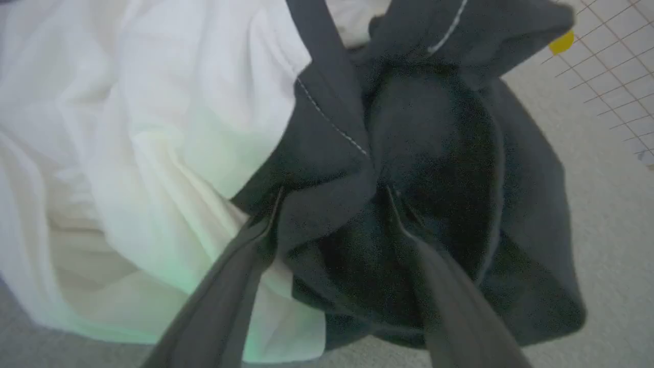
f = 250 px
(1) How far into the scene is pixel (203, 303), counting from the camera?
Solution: approx. 2.4 inches
